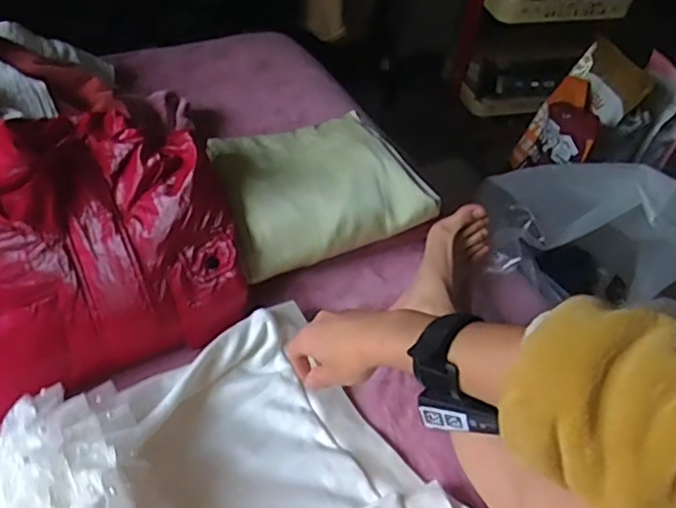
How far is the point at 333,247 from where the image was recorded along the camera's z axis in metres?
0.786

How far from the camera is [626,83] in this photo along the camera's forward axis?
151.3 cm

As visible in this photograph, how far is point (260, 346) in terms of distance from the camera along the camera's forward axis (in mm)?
706

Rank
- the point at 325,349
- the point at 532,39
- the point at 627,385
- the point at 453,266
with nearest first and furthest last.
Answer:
the point at 627,385, the point at 325,349, the point at 453,266, the point at 532,39

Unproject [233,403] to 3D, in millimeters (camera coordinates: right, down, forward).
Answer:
(-116, 164, 664)

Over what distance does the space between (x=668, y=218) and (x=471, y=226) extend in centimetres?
23.5

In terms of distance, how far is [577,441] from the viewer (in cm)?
33.5

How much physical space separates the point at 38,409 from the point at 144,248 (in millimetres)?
197

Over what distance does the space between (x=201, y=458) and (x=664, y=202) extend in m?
0.644

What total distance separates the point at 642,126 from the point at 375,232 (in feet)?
3.320

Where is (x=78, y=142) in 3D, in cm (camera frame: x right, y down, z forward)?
(-30.8, -13.2, 70.4)

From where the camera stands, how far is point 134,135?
728mm

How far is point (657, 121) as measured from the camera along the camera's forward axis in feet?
4.925

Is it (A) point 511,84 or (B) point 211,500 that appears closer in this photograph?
(B) point 211,500

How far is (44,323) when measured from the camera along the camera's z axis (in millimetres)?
605

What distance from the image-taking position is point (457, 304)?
768 millimetres

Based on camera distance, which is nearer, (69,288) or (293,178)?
(69,288)

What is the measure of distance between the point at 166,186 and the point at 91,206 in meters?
0.090

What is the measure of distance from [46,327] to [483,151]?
157.6cm

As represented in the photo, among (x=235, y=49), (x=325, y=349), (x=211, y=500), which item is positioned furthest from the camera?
(x=235, y=49)

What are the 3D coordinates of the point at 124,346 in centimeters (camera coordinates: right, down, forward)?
(-23.2, 10.1, 64.7)

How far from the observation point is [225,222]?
2.436 ft

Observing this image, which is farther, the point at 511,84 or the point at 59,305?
the point at 511,84
